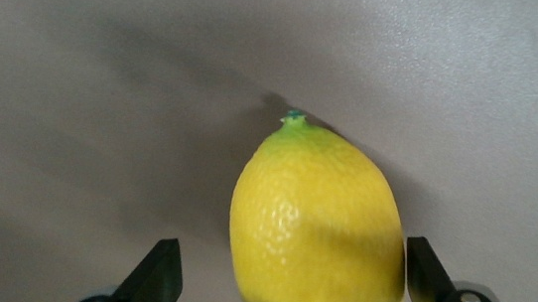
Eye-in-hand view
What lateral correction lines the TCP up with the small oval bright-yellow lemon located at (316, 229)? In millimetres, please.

right by 9

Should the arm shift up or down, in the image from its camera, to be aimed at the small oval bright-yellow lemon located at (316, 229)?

up

